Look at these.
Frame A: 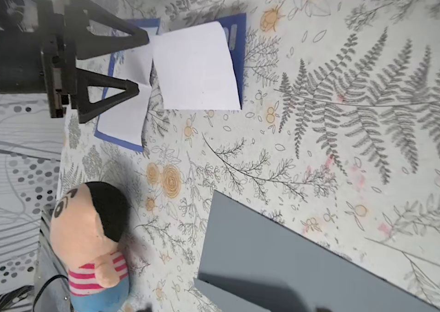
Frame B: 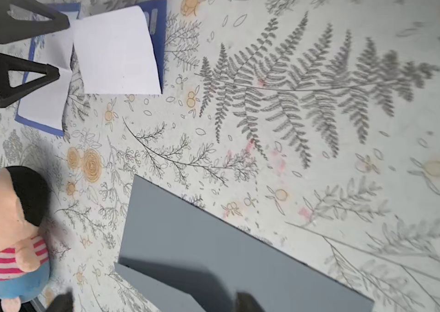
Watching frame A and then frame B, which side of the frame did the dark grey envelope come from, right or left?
Right

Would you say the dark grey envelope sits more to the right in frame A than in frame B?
Yes

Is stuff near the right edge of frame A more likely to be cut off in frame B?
No

